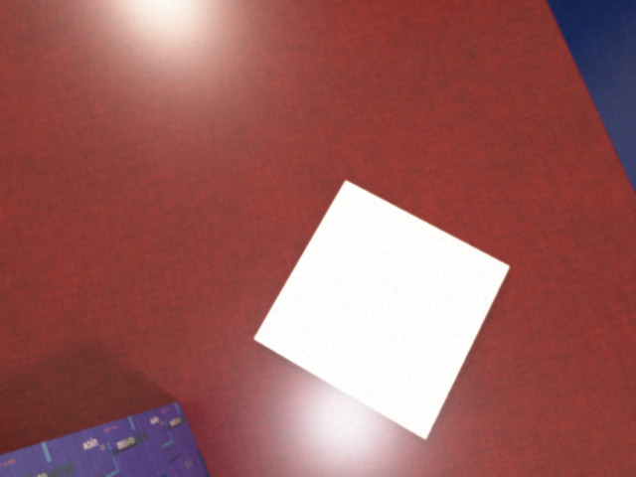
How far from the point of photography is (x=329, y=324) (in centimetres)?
24.8

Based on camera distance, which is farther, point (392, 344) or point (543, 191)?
point (543, 191)

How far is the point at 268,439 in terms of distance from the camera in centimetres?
24.0

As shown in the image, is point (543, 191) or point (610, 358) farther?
point (543, 191)

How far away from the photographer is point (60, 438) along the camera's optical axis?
0.13 m

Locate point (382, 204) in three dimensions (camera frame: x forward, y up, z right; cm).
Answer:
(26.2, 1.8, 3.3)

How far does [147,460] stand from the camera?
179mm

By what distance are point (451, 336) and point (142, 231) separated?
167mm

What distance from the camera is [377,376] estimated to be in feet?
0.79

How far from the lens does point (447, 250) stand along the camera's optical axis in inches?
10.06

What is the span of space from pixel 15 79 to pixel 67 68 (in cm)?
3.0

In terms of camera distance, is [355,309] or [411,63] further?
[411,63]

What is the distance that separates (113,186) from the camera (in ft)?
0.89

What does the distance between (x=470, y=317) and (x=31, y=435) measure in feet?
0.72

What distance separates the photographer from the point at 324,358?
9.62 inches

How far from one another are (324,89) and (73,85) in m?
0.14

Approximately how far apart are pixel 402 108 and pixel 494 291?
0.11 m

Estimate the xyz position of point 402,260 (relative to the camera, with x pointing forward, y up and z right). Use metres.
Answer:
(0.255, -0.011, 0.043)

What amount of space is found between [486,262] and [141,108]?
0.668 ft

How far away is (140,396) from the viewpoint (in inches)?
9.68

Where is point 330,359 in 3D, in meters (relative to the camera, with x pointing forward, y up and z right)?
(0.244, -0.058, 0.006)
